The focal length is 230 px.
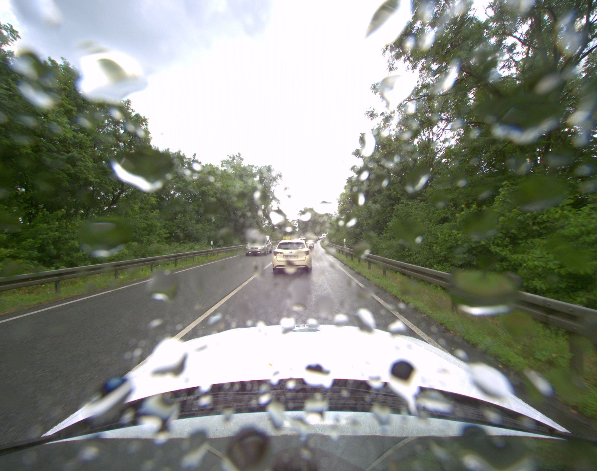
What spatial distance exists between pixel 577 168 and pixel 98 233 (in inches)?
818

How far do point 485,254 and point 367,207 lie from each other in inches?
498

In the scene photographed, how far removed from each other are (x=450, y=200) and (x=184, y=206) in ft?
65.2

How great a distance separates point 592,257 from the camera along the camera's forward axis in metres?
3.73

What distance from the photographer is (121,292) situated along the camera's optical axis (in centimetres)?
680

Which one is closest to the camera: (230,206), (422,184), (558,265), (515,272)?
(558,265)

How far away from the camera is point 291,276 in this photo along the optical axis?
9.17m

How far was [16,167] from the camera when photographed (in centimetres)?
940

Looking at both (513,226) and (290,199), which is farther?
(290,199)

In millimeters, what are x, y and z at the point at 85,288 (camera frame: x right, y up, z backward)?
(-6728, -1657, -7344)

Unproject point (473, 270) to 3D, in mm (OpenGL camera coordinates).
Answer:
(5120, -1005, -6896)

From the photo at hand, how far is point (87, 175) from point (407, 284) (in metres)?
12.2

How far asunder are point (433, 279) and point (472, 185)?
7612mm

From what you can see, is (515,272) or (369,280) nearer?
(515,272)

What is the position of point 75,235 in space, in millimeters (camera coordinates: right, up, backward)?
(-9460, -19, -9868)

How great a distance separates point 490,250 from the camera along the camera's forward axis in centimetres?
556

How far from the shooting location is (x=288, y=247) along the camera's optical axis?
37.5ft

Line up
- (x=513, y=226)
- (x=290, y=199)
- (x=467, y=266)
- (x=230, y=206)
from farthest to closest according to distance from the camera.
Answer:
(x=290, y=199), (x=230, y=206), (x=467, y=266), (x=513, y=226)

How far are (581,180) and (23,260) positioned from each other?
20.3 meters

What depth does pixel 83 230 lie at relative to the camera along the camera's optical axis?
1093 cm

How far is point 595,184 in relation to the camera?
786 centimetres

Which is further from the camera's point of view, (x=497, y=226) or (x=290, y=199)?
(x=290, y=199)

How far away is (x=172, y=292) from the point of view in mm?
6784
